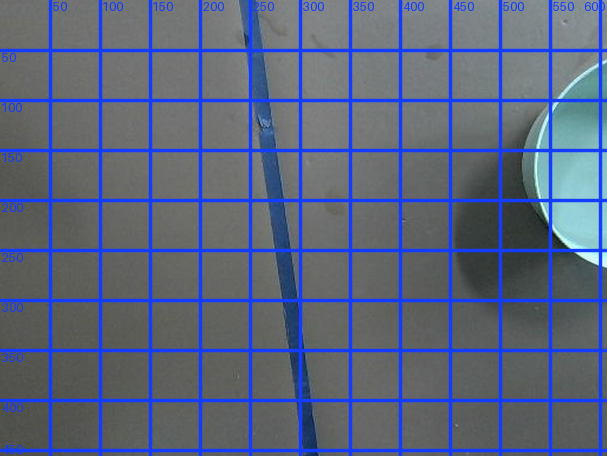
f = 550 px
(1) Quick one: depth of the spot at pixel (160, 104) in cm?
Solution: Approx. 32.6cm
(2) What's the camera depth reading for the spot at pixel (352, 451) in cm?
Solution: Approx. 35.4cm
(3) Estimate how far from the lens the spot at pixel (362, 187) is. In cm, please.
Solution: Approx. 33.5cm
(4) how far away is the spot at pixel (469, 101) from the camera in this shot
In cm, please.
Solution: Approx. 32.9cm
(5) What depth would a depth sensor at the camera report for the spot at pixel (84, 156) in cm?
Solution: Approx. 32.9cm
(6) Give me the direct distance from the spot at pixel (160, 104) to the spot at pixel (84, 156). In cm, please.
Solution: Approx. 5.5cm
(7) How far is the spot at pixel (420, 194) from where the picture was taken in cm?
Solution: Approx. 33.6cm
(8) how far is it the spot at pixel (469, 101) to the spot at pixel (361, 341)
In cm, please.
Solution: Approx. 16.2cm
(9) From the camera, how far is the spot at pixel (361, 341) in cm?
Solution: Approx. 34.6cm
